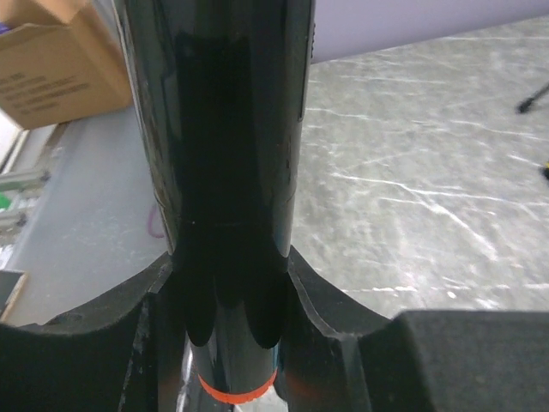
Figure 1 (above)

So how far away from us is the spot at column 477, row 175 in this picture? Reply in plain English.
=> The camera is 53 cm from the spot at column 477, row 175.
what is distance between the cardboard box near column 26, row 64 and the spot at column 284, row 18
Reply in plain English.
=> Close to 94 cm.
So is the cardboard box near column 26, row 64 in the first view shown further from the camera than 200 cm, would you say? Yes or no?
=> No
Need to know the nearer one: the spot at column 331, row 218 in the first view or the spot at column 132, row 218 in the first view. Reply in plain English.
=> That's the spot at column 331, row 218 in the first view.
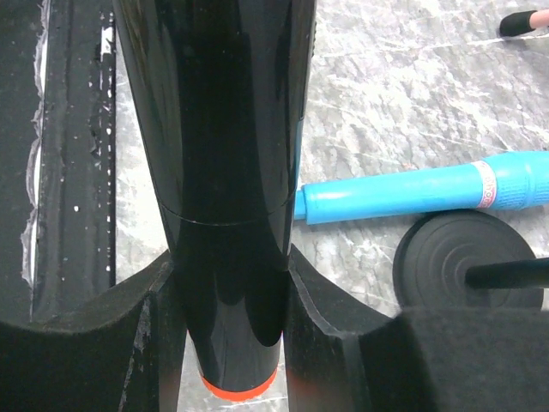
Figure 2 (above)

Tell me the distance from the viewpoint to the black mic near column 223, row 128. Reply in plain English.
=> Its depth is about 7 cm.
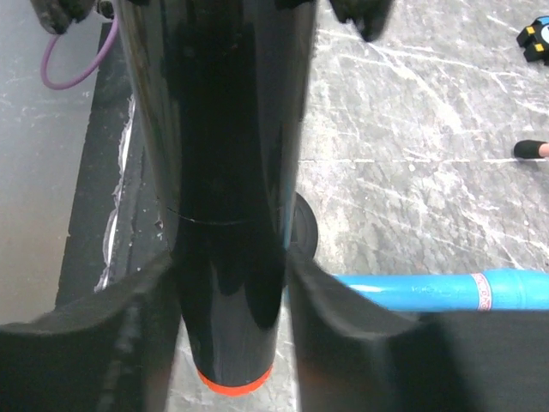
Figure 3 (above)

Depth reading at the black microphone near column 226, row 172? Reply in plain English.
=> 8 cm.
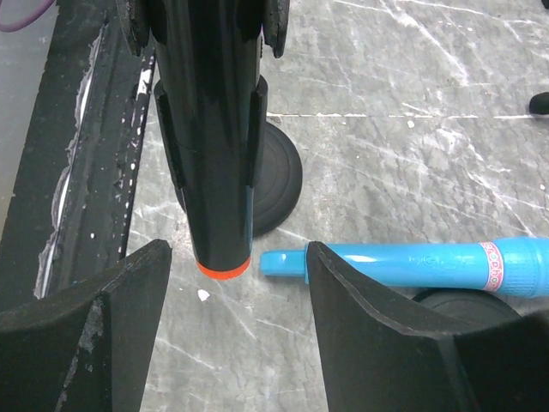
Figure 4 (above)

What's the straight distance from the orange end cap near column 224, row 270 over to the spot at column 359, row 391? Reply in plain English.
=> Just about 13 cm.
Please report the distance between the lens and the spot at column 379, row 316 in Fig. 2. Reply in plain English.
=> Depth: 8 cm.
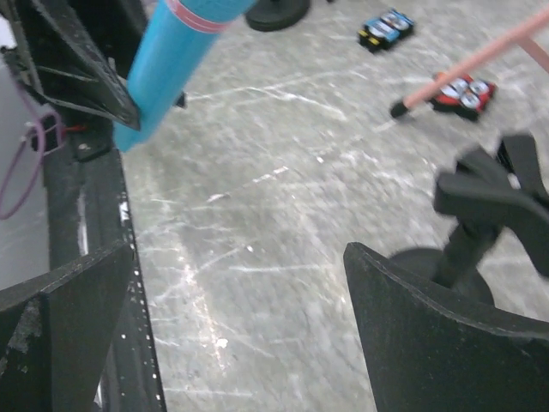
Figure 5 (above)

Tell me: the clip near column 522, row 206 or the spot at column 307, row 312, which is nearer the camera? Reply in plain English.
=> The clip near column 522, row 206 is nearer.
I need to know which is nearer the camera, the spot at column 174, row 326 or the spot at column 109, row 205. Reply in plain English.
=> The spot at column 174, row 326, it seems.
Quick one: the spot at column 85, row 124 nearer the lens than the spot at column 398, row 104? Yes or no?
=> No
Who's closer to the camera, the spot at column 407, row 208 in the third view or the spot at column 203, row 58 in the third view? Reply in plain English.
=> The spot at column 203, row 58 in the third view, I think.
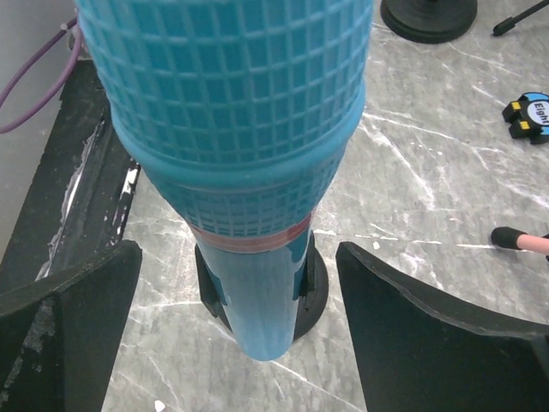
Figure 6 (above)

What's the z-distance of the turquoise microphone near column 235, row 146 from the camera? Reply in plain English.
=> The depth is 6 cm.
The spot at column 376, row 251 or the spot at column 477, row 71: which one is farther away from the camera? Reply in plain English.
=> the spot at column 477, row 71
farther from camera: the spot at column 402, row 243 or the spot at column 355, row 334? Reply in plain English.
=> That's the spot at column 402, row 243.
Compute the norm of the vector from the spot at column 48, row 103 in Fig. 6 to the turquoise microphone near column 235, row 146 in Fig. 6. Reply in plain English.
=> roughly 48 cm
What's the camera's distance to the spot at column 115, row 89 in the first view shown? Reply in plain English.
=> Approximately 83 cm.
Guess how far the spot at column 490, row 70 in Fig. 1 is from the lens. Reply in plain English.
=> Estimated at 64 cm.
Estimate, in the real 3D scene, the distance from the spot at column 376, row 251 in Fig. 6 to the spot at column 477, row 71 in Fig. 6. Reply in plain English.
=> Somewhere around 26 cm.
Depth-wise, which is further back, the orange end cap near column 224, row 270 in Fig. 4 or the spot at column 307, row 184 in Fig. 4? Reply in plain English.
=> The spot at column 307, row 184 in Fig. 4, by depth.
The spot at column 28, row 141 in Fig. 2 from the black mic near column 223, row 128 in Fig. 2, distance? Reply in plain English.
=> Best guess: 32 cm.
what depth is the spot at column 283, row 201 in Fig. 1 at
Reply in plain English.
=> Around 10 cm.
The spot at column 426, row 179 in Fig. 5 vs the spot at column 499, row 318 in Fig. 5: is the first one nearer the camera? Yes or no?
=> No
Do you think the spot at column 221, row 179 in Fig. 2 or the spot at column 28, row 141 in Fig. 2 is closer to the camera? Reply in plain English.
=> The nearer one is the spot at column 221, row 179 in Fig. 2.
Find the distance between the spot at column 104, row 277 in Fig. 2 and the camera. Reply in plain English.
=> Maybe 29 cm.
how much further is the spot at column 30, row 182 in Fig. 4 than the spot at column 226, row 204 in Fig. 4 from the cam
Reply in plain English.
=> by 17 cm
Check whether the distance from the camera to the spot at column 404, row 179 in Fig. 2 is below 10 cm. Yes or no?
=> No
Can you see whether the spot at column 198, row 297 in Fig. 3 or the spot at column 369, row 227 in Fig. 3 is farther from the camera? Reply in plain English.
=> The spot at column 369, row 227 in Fig. 3, it's more distant.
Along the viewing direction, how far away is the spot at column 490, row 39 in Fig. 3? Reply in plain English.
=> Estimated at 46 cm.
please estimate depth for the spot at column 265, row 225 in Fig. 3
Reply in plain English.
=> It's 9 cm away.
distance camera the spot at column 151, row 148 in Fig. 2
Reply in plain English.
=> Its depth is about 8 cm.
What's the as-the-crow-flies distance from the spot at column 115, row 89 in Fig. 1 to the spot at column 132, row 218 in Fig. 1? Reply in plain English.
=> The distance is about 36 cm.
